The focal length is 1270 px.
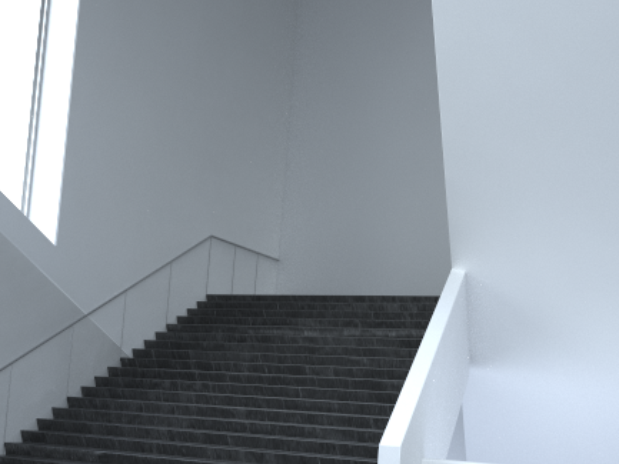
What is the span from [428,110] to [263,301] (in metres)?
5.44

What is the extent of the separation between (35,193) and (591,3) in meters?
9.35

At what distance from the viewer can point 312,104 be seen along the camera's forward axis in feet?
89.3

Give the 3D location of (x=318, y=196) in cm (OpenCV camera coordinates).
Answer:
(19, -74, 2674)

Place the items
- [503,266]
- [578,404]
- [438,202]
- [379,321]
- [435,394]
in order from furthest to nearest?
[438,202]
[379,321]
[578,404]
[503,266]
[435,394]

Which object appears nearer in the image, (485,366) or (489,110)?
(489,110)

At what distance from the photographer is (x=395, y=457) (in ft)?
41.0

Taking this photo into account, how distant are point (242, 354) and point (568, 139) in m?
7.00

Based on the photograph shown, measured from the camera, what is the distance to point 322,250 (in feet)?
86.8

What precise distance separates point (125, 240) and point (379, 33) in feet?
27.1

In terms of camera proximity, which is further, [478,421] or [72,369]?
[478,421]

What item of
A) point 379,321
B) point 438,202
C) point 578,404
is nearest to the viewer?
point 578,404

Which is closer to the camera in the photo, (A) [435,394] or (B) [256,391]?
(A) [435,394]

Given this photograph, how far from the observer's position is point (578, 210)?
624 inches

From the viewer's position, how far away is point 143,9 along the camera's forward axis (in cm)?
2141

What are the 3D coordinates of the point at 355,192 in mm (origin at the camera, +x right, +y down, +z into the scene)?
(951, -820, 26189)

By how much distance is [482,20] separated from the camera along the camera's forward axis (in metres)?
14.6

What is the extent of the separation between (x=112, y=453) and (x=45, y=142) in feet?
17.0

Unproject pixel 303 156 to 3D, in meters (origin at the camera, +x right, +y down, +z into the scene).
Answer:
(-0.10, -1.60, 27.14)

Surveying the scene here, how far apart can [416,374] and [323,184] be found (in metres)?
12.6

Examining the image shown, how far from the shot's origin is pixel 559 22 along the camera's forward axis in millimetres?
13899

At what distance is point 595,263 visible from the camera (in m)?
16.4

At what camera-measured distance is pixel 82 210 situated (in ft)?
64.7
